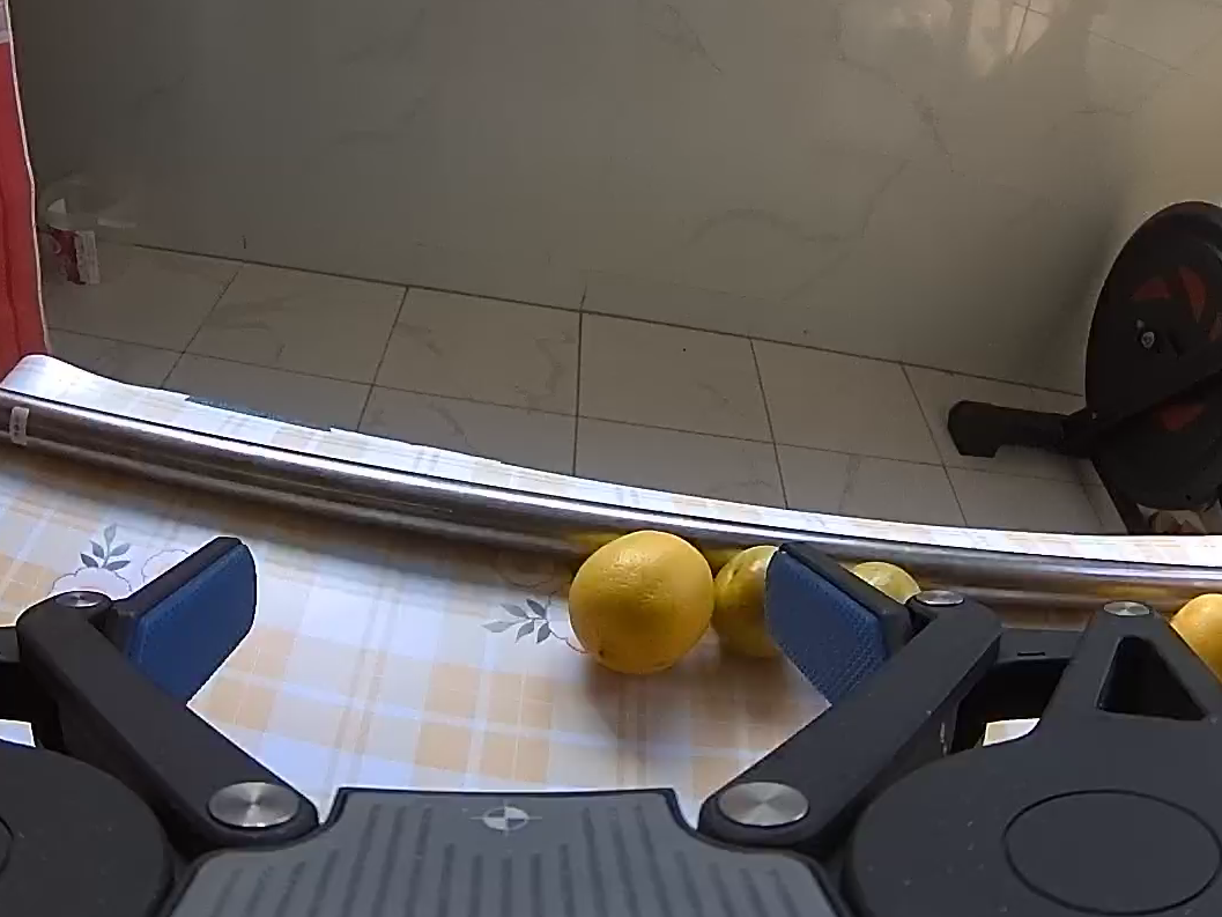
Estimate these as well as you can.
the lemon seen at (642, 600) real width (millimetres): 57
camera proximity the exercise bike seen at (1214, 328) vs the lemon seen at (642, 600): lemon
